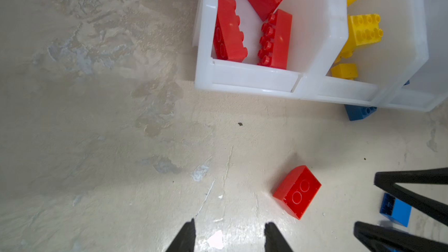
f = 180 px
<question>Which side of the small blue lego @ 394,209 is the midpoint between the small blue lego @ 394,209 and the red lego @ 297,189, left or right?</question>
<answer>left</answer>
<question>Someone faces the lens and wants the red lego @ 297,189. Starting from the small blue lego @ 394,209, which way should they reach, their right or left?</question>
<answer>right</answer>
